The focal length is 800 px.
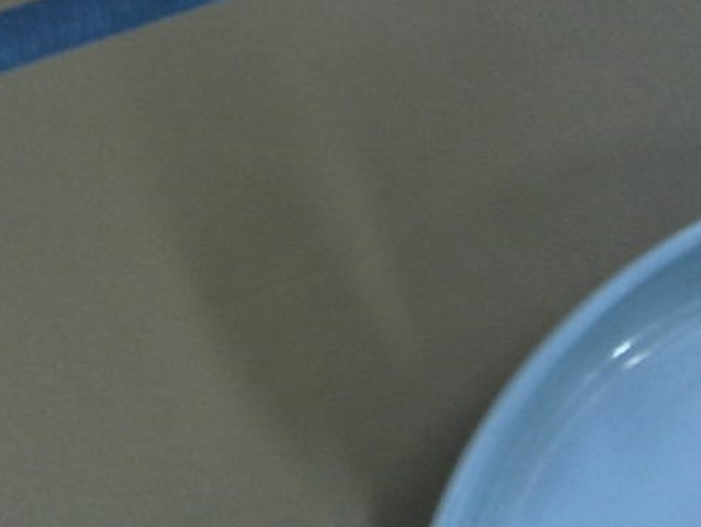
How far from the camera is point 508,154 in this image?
15.9 centimetres

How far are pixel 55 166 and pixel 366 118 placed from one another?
58 millimetres

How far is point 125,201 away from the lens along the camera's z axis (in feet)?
0.478

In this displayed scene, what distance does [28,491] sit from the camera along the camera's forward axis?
0.149 m

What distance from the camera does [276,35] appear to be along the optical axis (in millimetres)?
147

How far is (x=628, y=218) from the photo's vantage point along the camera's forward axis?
16.7 centimetres

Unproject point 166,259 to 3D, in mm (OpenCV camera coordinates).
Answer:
(-34, -1, 148)

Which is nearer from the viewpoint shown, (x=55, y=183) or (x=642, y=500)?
(x=55, y=183)

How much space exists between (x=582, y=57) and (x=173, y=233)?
0.088 meters

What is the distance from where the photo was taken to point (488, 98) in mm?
157

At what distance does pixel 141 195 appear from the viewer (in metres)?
0.146

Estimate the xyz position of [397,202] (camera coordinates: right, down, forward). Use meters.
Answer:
(0.009, -0.012, 0.156)

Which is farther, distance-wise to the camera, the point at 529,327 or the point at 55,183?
the point at 529,327

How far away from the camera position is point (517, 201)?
6.34 inches

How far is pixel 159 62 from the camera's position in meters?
0.143

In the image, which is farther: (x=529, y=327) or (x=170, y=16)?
(x=529, y=327)

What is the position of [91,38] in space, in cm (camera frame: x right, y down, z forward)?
(-4.6, -4.0, 14.1)

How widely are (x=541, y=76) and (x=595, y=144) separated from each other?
18 mm

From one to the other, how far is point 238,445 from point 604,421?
0.074 metres

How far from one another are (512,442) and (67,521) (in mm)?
87
